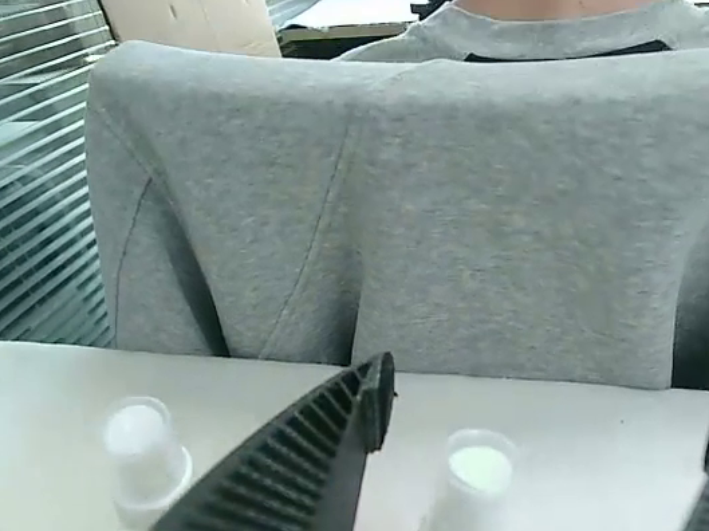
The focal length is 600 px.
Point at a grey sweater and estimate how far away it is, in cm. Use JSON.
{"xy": [453, 204], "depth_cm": 30.1}
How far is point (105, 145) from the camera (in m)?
0.336
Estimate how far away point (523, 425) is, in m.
0.337
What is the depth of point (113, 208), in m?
0.357
